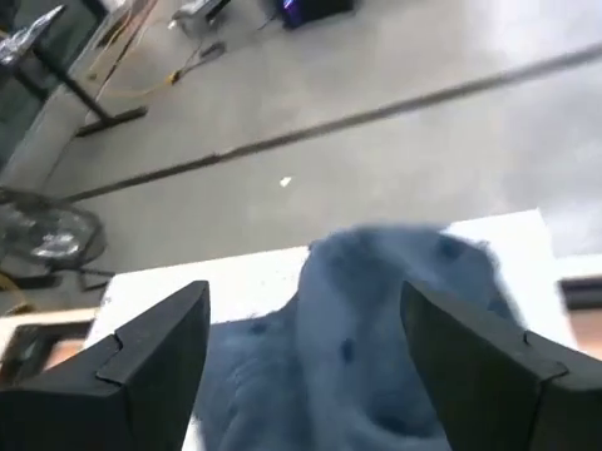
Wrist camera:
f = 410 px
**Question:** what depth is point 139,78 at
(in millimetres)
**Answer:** The depth is 3238 mm.

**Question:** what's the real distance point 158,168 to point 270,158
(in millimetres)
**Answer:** ~778 mm

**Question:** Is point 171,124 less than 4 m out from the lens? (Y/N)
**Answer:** Y

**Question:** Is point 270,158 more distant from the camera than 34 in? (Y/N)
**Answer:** Y

